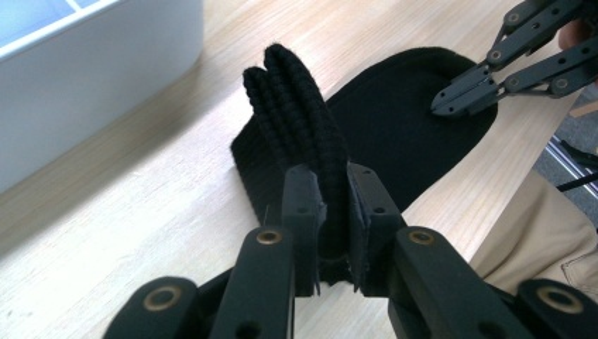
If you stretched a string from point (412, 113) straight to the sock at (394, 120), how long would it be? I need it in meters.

~0.016 meters

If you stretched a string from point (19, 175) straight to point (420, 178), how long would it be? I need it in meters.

~0.223 meters

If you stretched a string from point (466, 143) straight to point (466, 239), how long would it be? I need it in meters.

~0.068 meters

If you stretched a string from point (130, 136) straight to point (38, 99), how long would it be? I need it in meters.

~0.058 meters

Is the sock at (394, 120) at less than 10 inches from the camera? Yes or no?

yes

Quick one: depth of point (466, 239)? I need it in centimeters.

~20.4 centimeters

